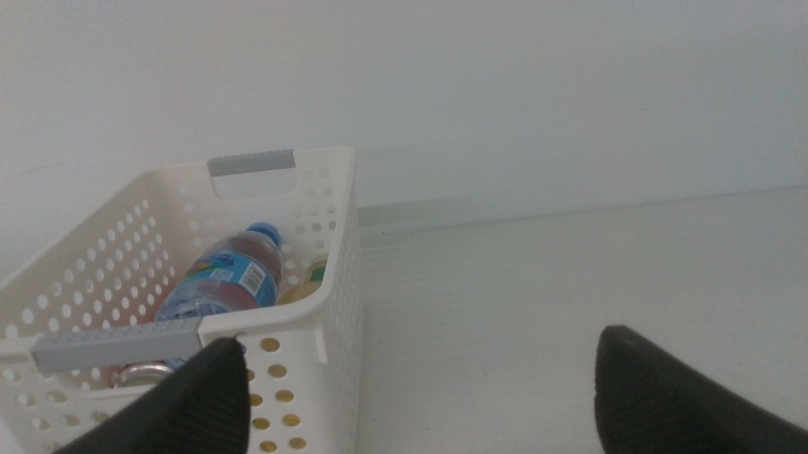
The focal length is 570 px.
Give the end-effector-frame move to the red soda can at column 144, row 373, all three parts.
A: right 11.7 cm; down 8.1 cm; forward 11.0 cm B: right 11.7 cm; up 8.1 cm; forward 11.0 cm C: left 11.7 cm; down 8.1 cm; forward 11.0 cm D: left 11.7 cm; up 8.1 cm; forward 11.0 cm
C
